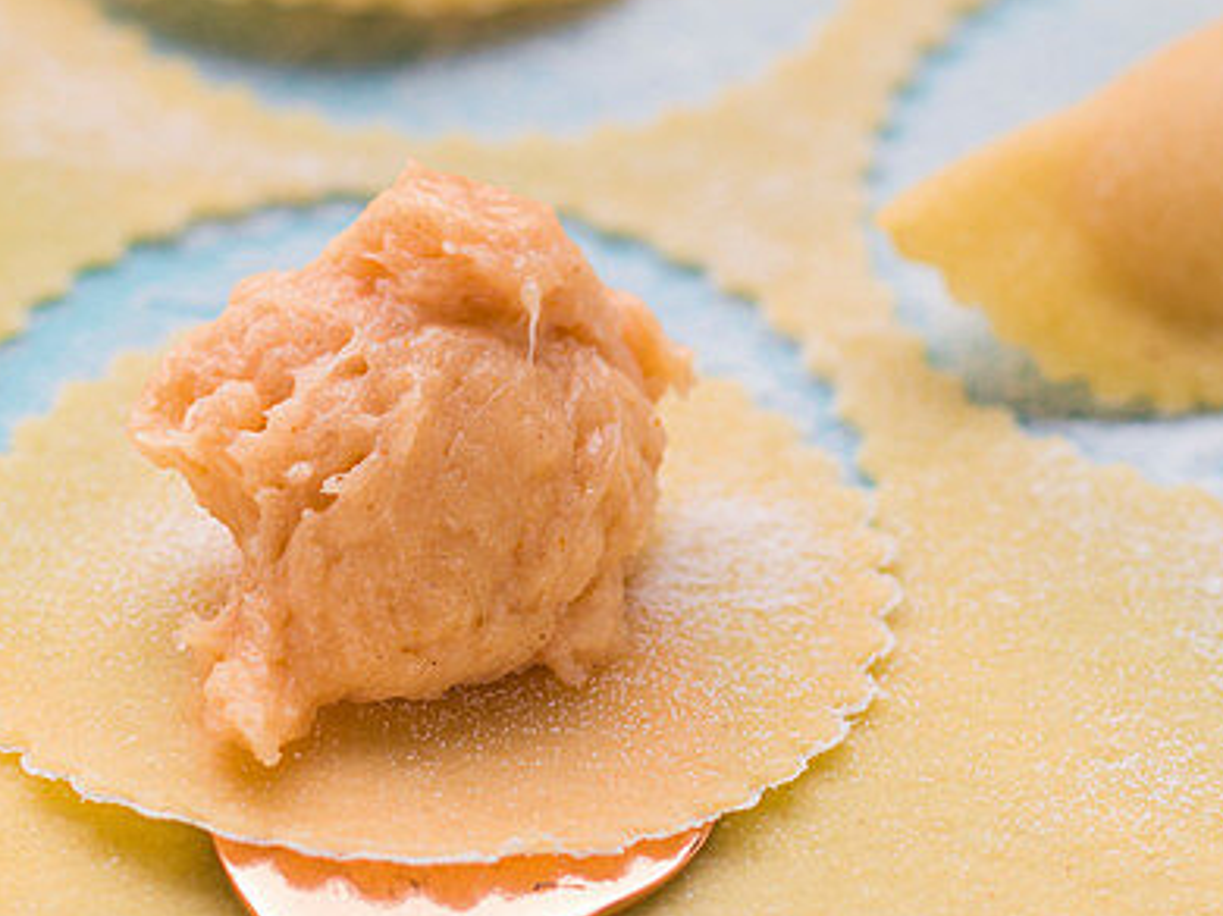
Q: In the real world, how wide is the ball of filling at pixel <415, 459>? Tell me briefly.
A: Roughly 3.5 centimetres.
